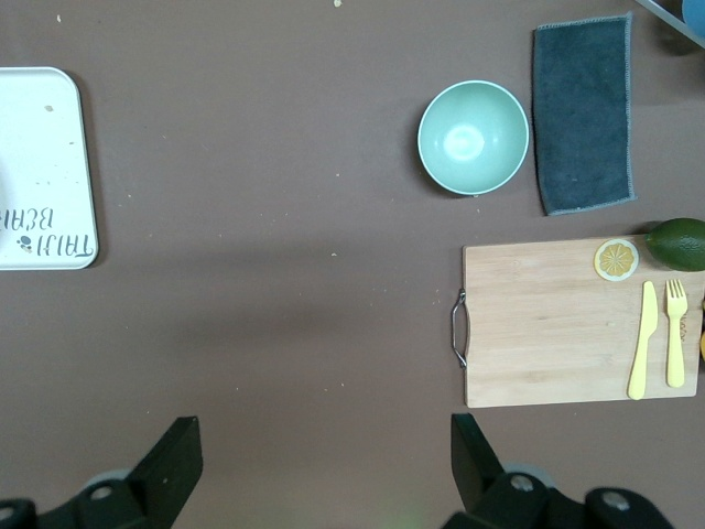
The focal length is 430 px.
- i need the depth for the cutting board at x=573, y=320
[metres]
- 0.594m
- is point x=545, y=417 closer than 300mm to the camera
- No
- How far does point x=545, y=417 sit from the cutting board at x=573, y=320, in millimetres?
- 153mm
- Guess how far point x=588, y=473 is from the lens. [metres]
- 0.642m
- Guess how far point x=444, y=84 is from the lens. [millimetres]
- 551mm
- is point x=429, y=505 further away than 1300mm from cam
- No
